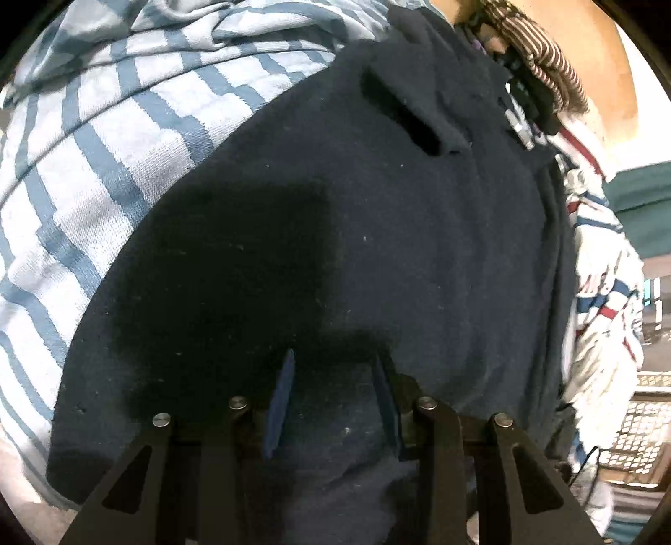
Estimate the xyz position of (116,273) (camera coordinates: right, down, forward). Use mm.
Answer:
(-117, -7, 105)

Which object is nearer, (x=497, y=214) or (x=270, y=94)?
(x=270, y=94)

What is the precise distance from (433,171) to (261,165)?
141 mm

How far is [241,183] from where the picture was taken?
0.133m

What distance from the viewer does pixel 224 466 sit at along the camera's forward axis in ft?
0.166

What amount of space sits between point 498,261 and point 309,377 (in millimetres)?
219

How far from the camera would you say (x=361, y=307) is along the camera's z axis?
0.152 meters

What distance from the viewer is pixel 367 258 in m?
0.158

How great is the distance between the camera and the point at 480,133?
0.770 ft

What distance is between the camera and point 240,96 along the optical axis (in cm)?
13.4

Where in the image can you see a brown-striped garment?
[541, 55]

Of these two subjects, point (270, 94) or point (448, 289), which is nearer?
point (270, 94)

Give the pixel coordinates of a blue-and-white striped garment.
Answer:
(105,147)

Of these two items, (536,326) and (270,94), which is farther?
(536,326)

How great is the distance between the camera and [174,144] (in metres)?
0.113

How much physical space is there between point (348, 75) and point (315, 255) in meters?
0.152

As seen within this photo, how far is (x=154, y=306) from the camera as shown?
0.396 ft

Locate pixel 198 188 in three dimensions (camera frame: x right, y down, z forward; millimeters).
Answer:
(-76, -56, 125)

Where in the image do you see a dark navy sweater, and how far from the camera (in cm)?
(378, 231), 16.3 cm

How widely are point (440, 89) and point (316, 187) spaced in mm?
168
